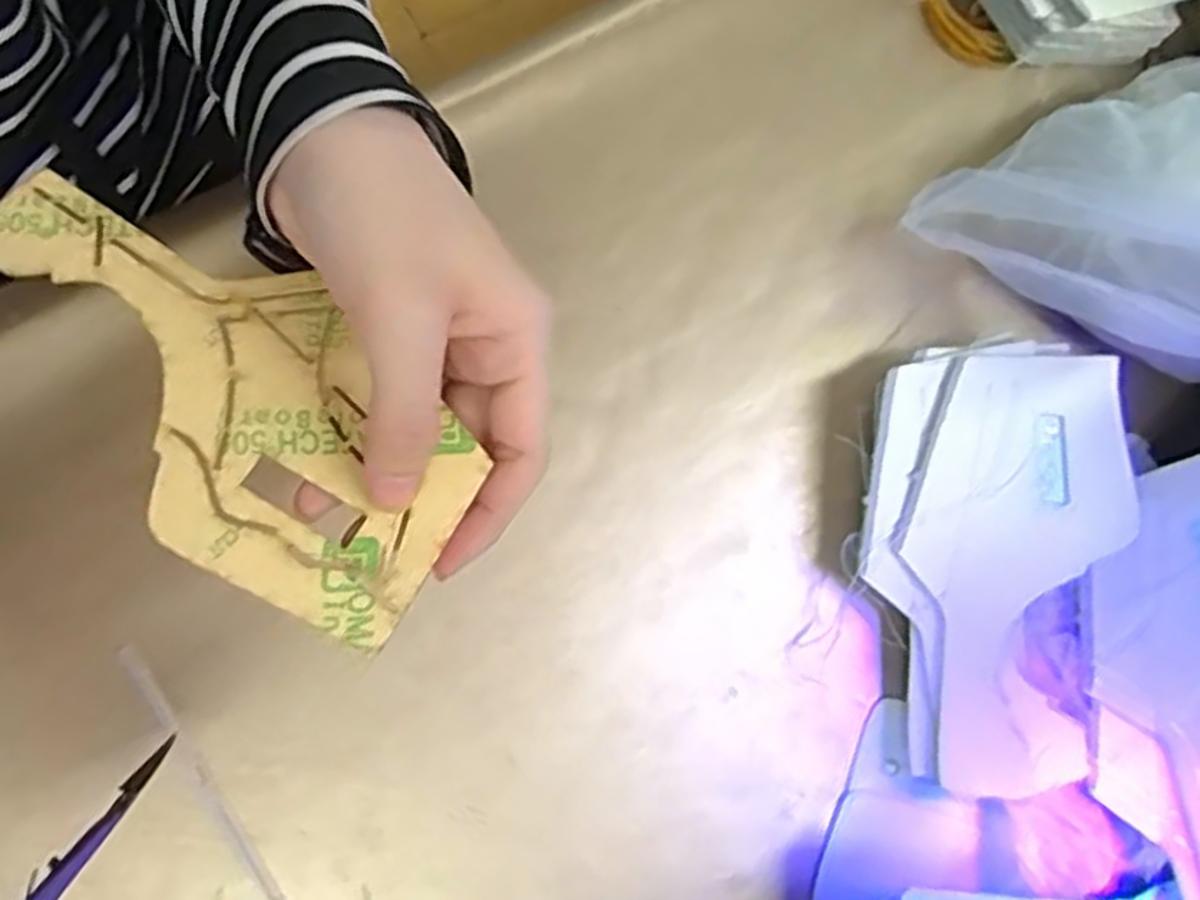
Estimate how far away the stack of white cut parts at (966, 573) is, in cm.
37.1
